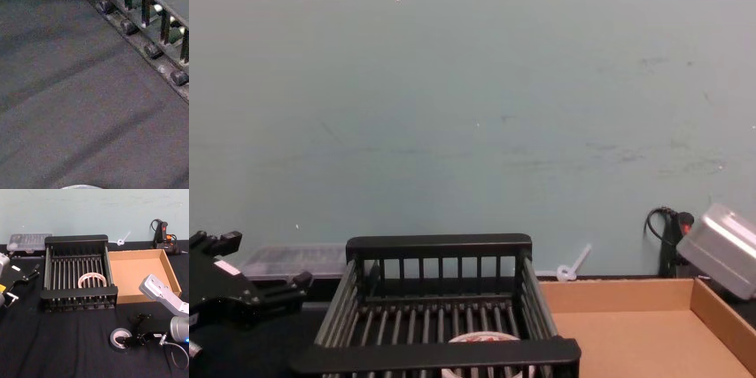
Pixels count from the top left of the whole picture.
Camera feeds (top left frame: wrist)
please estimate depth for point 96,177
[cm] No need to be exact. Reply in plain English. The camera sees point 96,177 at a depth of 21 cm.
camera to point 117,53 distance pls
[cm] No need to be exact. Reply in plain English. From the lens, point 117,53 is about 27 cm away.
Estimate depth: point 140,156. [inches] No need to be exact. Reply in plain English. The estimated depth of point 140,156 from the camera is 8 in.
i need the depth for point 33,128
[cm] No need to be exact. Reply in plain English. Along the camera's viewing axis, point 33,128 is 24 cm out.
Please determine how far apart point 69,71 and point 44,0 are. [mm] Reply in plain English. The 3D distance between point 69,71 and point 44,0 comes to 92 mm.
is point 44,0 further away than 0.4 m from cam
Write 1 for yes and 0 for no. 0
